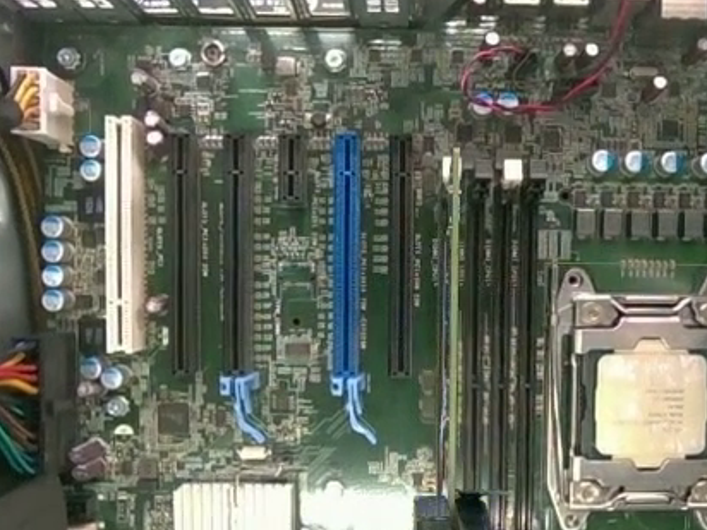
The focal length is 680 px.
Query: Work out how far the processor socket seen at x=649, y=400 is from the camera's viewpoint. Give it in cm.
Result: around 24.4 cm
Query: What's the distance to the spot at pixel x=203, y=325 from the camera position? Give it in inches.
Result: around 10.4 in
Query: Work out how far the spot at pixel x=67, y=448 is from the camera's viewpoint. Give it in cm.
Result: around 25.7 cm
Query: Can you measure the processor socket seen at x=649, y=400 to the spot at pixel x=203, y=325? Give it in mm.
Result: around 172 mm
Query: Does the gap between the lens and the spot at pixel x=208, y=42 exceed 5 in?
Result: yes
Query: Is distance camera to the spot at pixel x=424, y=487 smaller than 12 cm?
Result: no
